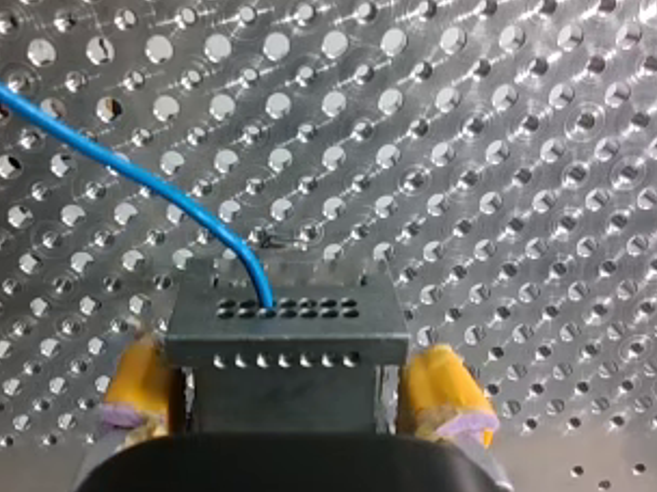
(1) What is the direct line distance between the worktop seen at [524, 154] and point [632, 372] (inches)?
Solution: Roughly 4.6 in
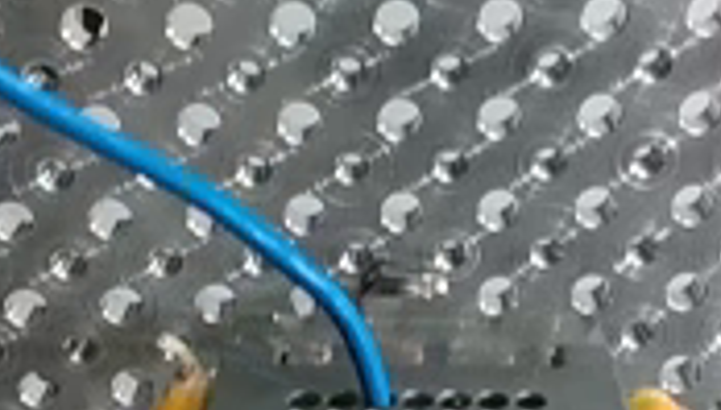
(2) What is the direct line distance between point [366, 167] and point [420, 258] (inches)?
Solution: Roughly 0.9 in
